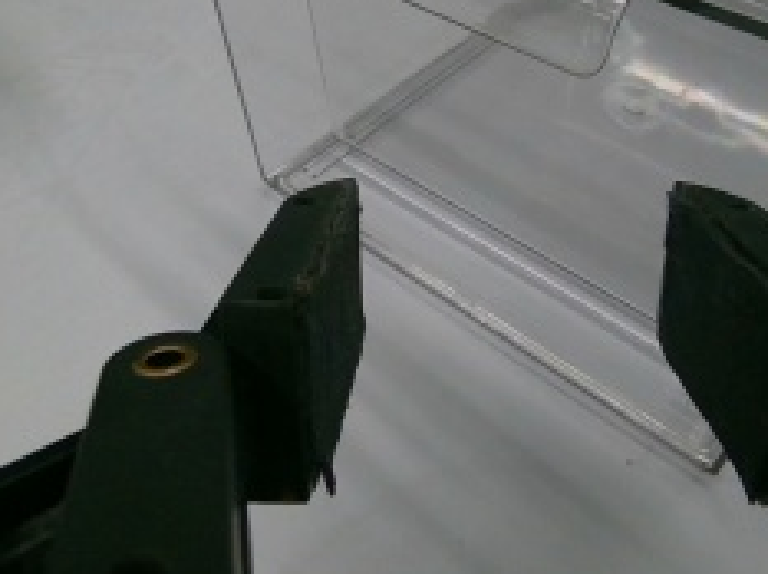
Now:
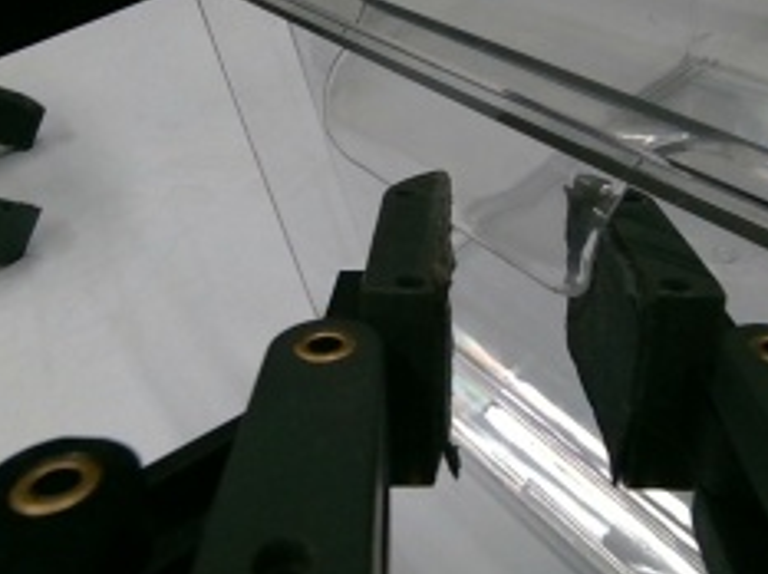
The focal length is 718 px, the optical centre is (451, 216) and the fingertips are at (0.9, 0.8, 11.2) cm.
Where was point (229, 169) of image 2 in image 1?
[146, 53]
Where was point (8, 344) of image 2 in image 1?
out of view
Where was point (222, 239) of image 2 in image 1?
[153, 117]
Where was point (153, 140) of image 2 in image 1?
[56, 24]
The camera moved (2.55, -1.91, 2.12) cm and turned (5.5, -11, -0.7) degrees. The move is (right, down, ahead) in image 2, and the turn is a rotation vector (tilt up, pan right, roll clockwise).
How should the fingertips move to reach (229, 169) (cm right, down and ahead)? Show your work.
In image 1: (146, 53)
Lens distortion: small
Without the rotation = (146, 53) rotated by (-5.5, 11, 0.7) degrees = (303, 129)
Shift in x = 303 - 229 = 74 px
Pixels from centre = 303 - 451 = -148 px
Depth = (focal length · move right - pixels from centre · move ahead) / shift = (718 · 2.55 - (-148) · 2.12) / 74 = (1830.9 - (-313.76)) / 74 = 2144.66 / 74 = 29.0 cm
Right of the camera = (x - centre x) · depth / focal length = (229 - 451) · 29.0 / 718 = -9.0 cm
Down from the camera = (y - centre y) · depth / focal length = (169 - 216) · 29.0 / 718 = -1.9 cm
From the fingertips = (right, down, depth) - fingertips = (-9.0, -1.9, 29.0) - (0.9, 0.8, 11.2) = (-9.9, -2.7, 17.8) cm
Between the fingers? no
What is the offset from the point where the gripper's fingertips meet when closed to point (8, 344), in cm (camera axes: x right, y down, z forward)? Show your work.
In image 1: out of view, so can't triangulate
Depth by eye ≈ 22.7 cm
Right of the camera ≈ -14.2 cm
Down from the camera ≈ 4.1 cm
From the fingertips = (right, down, depth) - fingertips = (-14.2, 4.1, 22.7) - (0.9, 0.8, 11.2) = (-15.1, 3.3, 11.5) cm
Between the fingers? no
